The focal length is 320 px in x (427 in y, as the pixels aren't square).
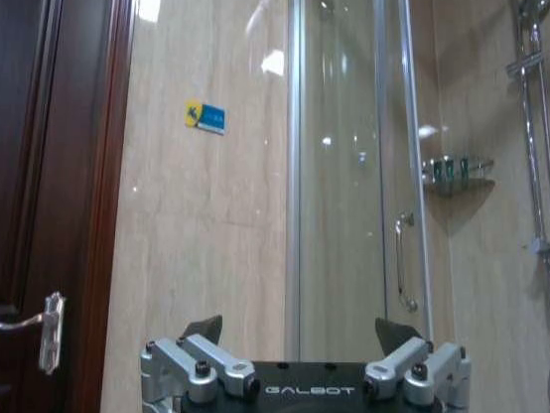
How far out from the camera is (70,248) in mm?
873

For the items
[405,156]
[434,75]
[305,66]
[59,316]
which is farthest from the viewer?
[434,75]

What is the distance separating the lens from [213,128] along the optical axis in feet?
3.33

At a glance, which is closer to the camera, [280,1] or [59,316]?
[59,316]

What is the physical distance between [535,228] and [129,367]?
1.45 meters

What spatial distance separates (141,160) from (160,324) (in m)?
0.34

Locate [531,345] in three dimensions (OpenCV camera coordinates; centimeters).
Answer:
(95.5, 38.9, 114.4)

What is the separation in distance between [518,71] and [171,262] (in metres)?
1.45

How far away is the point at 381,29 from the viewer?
0.81 meters

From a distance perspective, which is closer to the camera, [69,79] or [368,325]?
[368,325]

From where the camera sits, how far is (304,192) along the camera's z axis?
108.9 cm

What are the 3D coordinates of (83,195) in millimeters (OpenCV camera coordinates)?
(-529, -23, 900)

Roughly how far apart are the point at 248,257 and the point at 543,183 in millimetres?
1141

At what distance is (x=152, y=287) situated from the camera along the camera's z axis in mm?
867

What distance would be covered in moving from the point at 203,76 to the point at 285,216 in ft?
1.40

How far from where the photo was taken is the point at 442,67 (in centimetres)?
166.1

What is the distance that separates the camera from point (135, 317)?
83.8cm

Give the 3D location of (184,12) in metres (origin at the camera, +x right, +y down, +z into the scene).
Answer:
(-0.284, -0.457, 1.025)

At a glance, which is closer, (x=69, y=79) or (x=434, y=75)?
(x=69, y=79)

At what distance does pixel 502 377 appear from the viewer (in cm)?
120.9

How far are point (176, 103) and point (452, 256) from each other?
131.5 centimetres

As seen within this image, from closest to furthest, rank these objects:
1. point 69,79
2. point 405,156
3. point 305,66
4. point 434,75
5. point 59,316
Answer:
1. point 405,156
2. point 59,316
3. point 69,79
4. point 305,66
5. point 434,75

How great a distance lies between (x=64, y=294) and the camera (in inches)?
33.52
